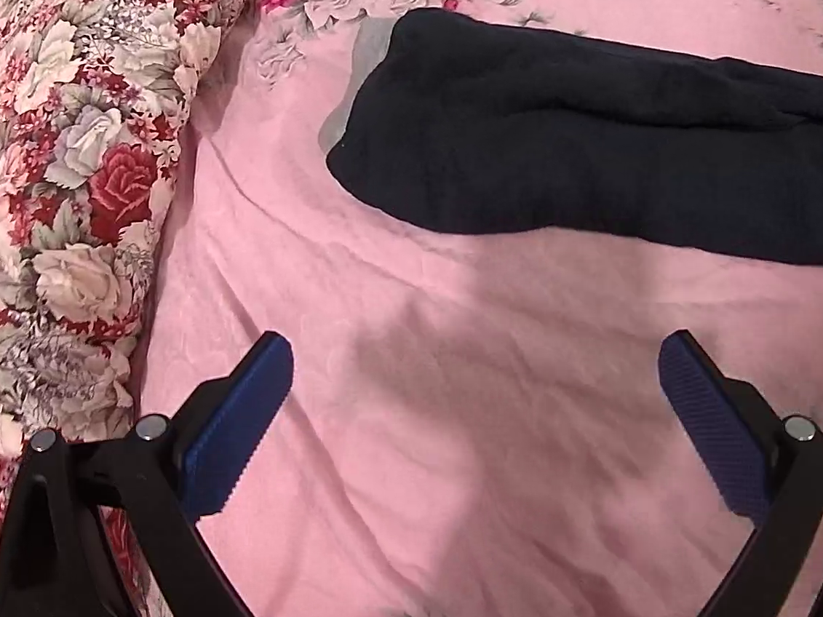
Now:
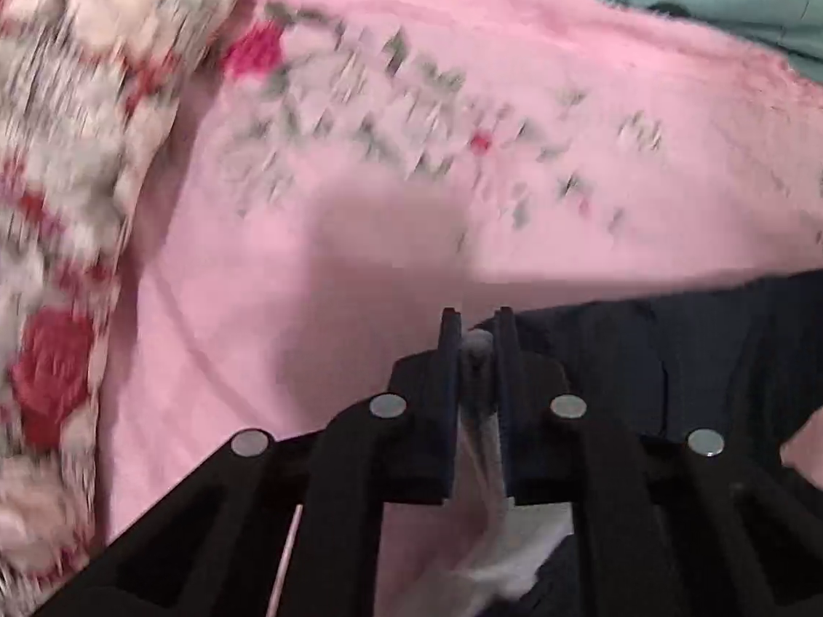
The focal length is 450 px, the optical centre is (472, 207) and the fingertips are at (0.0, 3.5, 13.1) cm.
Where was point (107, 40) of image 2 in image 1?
out of view
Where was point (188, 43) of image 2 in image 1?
out of view
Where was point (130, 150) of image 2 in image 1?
[185, 49]
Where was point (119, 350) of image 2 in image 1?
[180, 197]
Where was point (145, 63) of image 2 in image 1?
[191, 0]
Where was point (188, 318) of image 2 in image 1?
[230, 164]
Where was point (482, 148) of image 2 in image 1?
[452, 6]
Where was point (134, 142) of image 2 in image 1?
[188, 44]
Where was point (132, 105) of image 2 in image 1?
[184, 25]
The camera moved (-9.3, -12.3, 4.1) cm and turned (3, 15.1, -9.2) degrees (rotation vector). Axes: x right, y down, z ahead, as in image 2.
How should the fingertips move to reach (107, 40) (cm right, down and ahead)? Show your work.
Match in image 1: out of view, so can't triangulate
Depth ~ 17.4 cm
Right of the camera ~ -20.3 cm
Down from the camera ~ -9.3 cm
From the fingertips = (right, down, depth) - fingertips = (-20.3, -9.3, 17.4) - (0.0, 3.5, 13.1) = (-20.3, -12.8, 4.3) cm
Between the fingers? no
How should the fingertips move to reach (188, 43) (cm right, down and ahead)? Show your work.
Match in image 1: out of view, so can't triangulate
Depth ~ 23.9 cm
Right of the camera ~ -18.8 cm
Down from the camera ~ -10.8 cm
From the fingertips = (right, down, depth) - fingertips = (-18.8, -10.8, 23.9) - (0.0, 3.5, 13.1) = (-18.8, -14.3, 10.8) cm
Between the fingers? no
